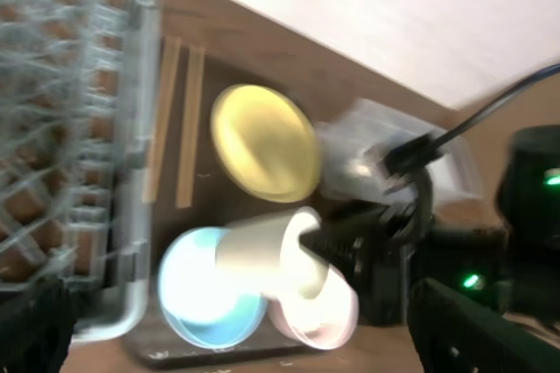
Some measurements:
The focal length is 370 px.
1. Gripper needs to go left or right to reach the grey dish rack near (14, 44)?
left
2. Gripper fingertips — closer to the cup near (264, 264) or the light blue bowl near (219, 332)?
cup
3. Give the along-axis distance from the fingertip plane to the grey dish rack. Measure in cm. Leave out the unit.
32.6
